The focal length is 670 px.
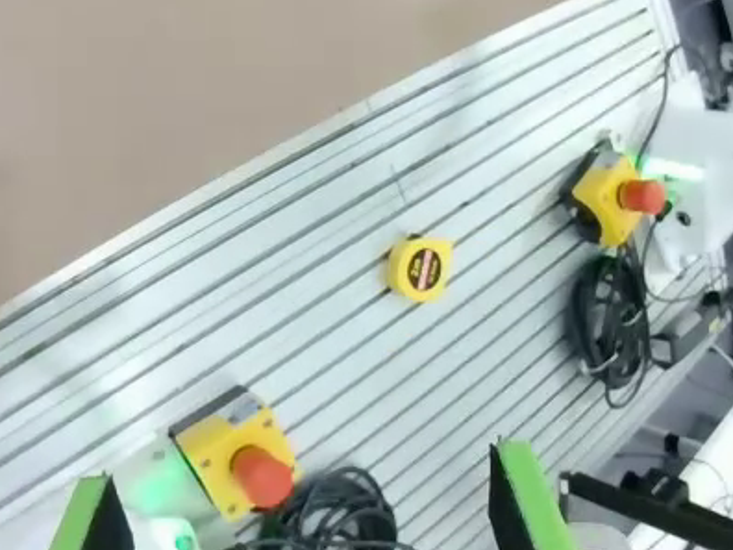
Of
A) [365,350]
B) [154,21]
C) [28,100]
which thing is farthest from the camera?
[365,350]

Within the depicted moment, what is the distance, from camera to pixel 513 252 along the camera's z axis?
724 mm

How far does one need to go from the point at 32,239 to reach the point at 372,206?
13.45 inches

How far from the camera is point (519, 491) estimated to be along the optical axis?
0.118 meters

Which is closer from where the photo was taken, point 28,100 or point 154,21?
point 28,100

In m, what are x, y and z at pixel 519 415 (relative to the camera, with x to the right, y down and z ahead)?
(0.182, 0.164, 0.770)

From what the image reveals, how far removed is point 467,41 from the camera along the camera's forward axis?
18.89 inches

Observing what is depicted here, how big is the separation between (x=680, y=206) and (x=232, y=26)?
2.039ft

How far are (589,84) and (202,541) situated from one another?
2.128ft

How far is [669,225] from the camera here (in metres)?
0.804

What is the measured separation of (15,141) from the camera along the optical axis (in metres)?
0.327

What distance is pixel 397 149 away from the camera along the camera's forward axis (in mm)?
625

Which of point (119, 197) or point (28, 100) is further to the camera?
point (119, 197)

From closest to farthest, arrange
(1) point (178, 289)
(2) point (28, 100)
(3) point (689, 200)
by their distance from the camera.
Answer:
(2) point (28, 100), (1) point (178, 289), (3) point (689, 200)

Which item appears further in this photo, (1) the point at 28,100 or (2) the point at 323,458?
(2) the point at 323,458

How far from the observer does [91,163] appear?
1.156 ft

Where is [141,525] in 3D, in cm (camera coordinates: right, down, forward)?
(-18.8, 21.3, 52.2)

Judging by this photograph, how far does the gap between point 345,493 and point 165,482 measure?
0.609ft

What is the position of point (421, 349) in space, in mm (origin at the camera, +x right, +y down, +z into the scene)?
(56, 74, 676)

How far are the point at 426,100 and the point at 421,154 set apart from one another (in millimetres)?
53

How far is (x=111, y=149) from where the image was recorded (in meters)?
0.358

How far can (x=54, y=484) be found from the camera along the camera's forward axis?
0.495 meters

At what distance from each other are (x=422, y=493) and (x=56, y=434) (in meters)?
0.396
